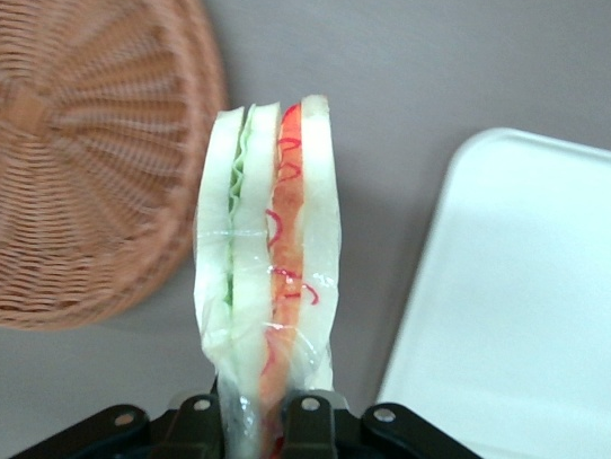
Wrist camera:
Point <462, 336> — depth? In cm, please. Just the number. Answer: 33.8
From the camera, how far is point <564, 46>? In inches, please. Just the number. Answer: 11.1
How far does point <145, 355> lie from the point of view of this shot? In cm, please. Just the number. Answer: 36.1
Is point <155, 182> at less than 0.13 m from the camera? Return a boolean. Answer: False
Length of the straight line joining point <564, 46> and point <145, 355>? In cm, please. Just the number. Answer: 38.2
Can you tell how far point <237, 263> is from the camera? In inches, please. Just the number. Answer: 5.2
